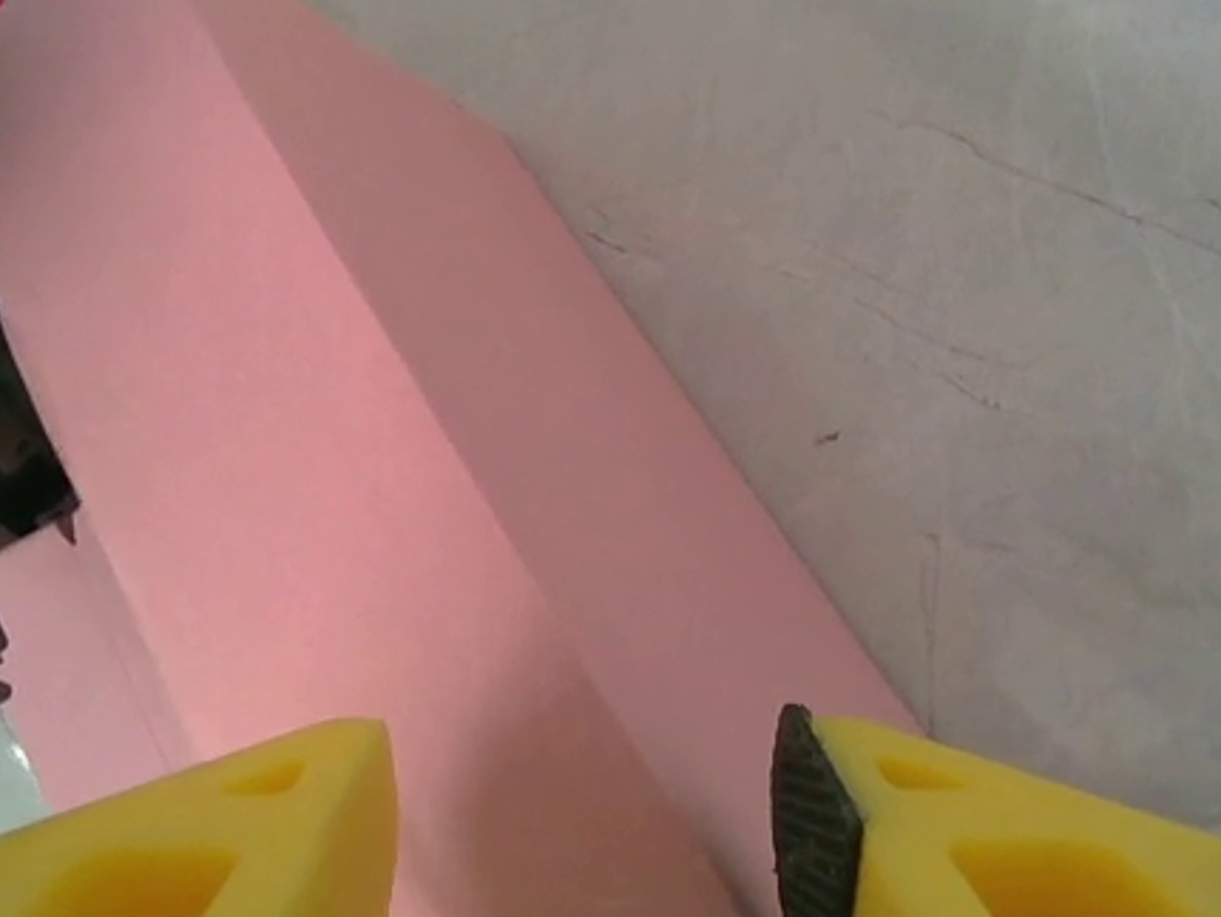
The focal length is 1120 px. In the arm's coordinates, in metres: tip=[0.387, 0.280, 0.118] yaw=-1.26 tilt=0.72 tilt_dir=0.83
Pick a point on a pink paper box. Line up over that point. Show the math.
Pink paper box: at (330, 438)
Spot straight below the gripper: (589, 776)
Gap right in the image ≈ -0.023 m
Gap up in the image ≈ 0.029 m
Image right, in the arm's axes = (cos(yaw), sin(yaw)) = (cos(-1.26), sin(-1.26)) = (0.306, -0.952)
Image up, in the arm's axes = (-sin(yaw), cos(yaw)) = (0.952, 0.306)
Move = gap right × image right + gap up × image up = -0.023 × (0.306, -0.952) + 0.029 × (0.952, 0.306) = (0.021, 0.031) m
Goal = tip + move = (0.387, 0.280) + (0.021, 0.031) = (0.408, 0.311) m
Distance to move = √(0.021² + 0.031²) = 0.037 m
Lined up already (within 0.02 m)? 0.037 ≥ 0.02, so no
